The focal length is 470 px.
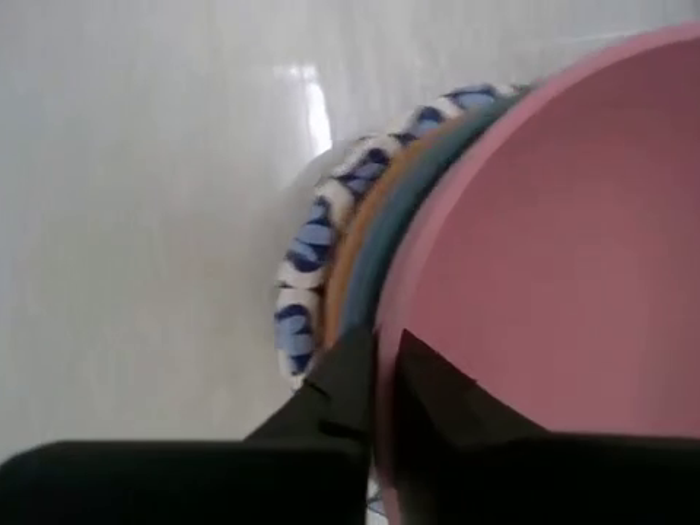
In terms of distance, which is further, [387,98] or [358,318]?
[387,98]

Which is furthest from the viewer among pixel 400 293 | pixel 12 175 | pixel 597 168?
pixel 12 175

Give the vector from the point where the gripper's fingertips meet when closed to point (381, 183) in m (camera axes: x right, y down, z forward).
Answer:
(0.005, -0.044, 0.038)

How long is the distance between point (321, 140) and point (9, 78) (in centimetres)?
13.4

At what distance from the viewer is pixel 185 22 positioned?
20.2 cm

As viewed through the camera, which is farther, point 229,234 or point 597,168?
point 229,234

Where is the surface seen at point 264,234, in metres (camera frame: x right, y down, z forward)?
(-0.040, -0.013, 0.220)

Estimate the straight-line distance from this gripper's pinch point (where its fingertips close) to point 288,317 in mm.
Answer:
57

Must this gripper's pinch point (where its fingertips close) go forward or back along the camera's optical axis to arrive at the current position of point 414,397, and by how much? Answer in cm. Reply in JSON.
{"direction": "back", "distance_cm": 3.8}

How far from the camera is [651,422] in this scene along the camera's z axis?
146 mm

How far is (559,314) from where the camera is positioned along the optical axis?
138mm

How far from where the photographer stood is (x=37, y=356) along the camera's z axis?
0.660 feet

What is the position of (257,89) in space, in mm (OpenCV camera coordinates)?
(-42, -78, 212)

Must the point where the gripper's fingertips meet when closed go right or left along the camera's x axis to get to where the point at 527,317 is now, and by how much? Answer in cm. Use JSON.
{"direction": "right", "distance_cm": 4.5}

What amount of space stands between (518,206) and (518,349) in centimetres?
4.1

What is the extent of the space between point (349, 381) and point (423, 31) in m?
0.204

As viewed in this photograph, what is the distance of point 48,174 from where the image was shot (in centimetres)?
19.5

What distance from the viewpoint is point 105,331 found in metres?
0.207

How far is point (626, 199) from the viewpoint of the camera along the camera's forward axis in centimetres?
13.2

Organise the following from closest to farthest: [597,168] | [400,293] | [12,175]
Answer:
1. [400,293]
2. [597,168]
3. [12,175]

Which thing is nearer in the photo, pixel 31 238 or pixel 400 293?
pixel 400 293

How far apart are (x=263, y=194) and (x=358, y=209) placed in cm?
7.6

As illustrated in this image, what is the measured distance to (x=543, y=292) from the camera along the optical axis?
0.135 metres

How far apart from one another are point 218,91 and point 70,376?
0.145m

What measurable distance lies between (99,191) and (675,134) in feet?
0.681

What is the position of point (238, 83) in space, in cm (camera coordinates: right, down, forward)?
(-5.0, -8.0, 21.0)

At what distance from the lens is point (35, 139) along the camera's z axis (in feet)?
0.631
